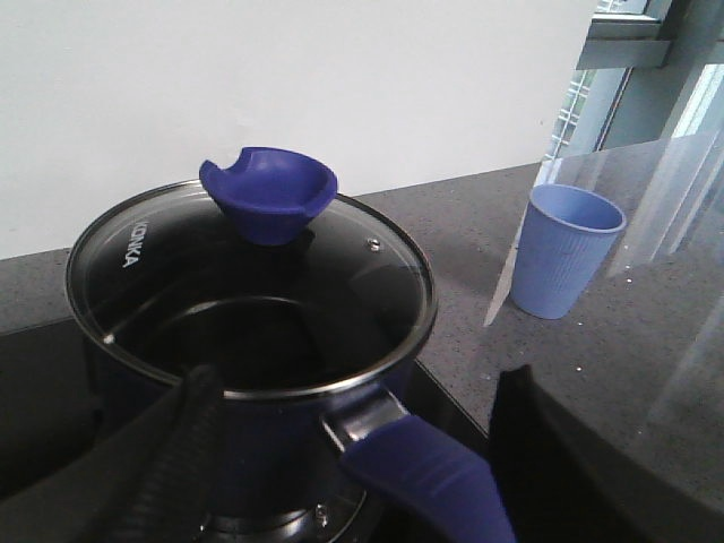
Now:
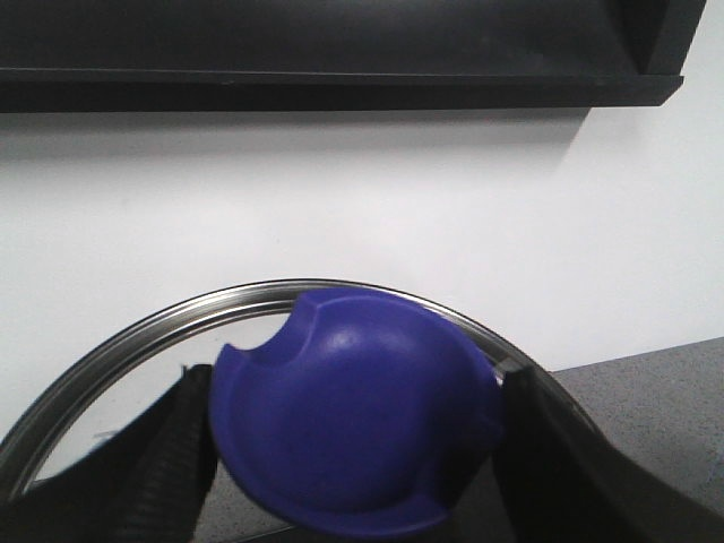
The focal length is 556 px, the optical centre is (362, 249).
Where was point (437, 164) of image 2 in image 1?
out of view
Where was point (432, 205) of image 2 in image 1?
out of view
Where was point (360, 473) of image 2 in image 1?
moved
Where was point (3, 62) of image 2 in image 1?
out of view
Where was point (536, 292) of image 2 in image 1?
[327, 110]
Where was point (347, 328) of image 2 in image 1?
moved
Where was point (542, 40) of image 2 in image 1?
out of view
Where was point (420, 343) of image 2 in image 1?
moved
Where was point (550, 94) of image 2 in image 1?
out of view
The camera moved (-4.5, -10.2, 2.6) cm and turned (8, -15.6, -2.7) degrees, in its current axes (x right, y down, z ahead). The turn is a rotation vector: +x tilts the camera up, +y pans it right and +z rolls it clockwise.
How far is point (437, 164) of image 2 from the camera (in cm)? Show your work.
Same point in image 1: out of view, so can't triangulate
Depth ≈ 44.3 cm
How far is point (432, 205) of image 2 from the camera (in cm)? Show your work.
Same point in image 1: out of view, so can't triangulate
Depth ≈ 45.8 cm
